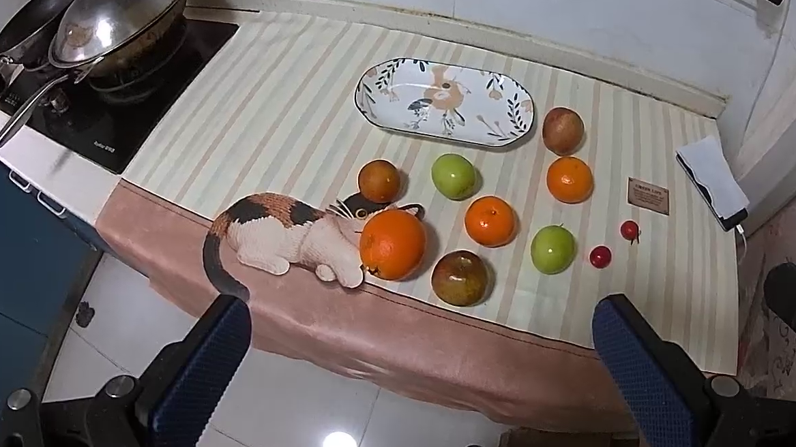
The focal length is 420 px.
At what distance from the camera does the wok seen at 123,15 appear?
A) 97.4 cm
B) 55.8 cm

B)

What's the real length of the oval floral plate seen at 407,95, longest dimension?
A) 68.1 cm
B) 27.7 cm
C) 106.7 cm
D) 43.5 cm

B)

